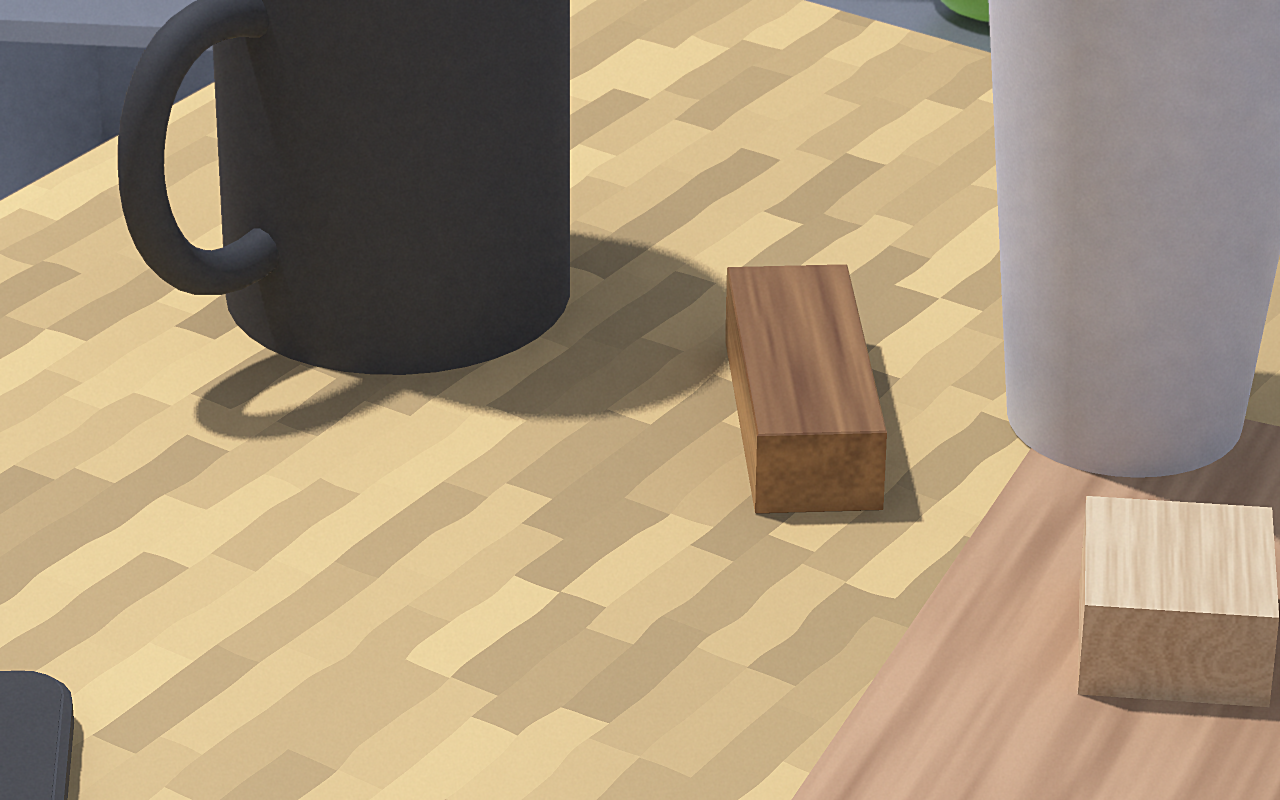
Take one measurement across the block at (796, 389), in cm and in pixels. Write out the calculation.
Real span ≈ 3.0 cm
Endpoints: (736, 400), (873, 376)
Span in pixels = √((873 - 736)² + (400 - 376)²) = 139 px
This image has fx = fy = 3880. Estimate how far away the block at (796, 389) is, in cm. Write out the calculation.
Depth = focal length · real span / span in pixels = 3880 · 3.0 / 139 = 83.7 cm
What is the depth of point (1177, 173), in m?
0.769
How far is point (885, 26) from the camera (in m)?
1.008
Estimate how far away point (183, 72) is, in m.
0.803
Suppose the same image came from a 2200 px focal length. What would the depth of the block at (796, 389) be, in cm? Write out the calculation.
Depth = focal length · real span / span in pixels = 2200 · 3.0 / 139 = 47.5 cm
